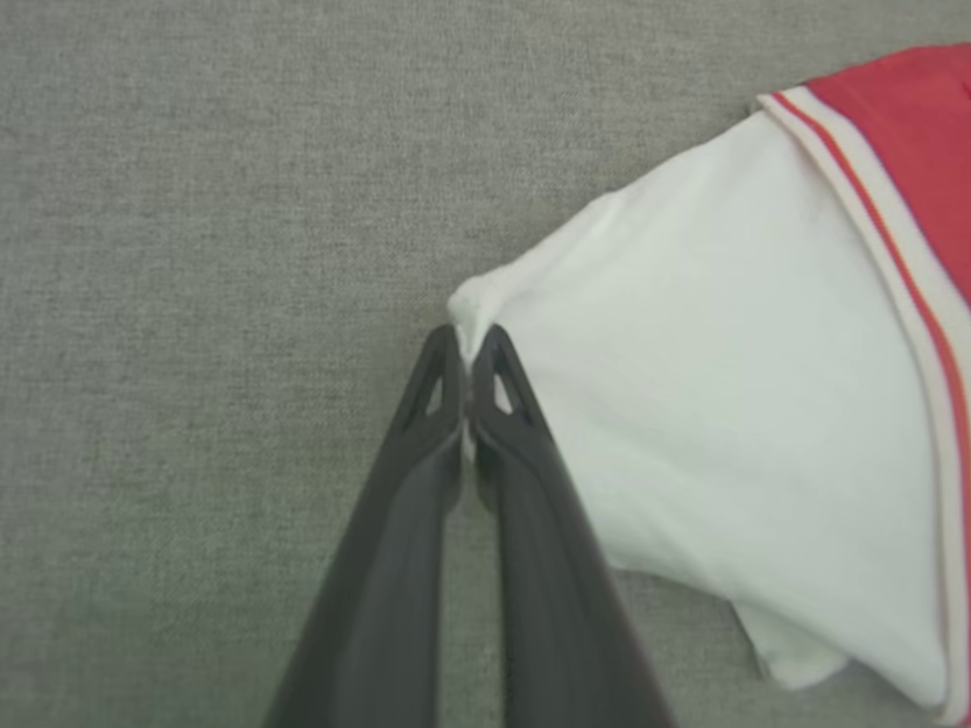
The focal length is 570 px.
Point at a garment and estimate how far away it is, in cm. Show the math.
Pixel: (872, 429)
Edge pixels: (820, 79), (820, 675)
Size in the image = 675 - 79 = 596 px
Physical size ≈ 15.8 cm
Distance from the camera = focal length · physical size / size in the image = 570 · 15.8 / 596 = 15.1 cm
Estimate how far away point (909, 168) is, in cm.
16.0
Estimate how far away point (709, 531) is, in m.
0.130
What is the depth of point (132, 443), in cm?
12.3
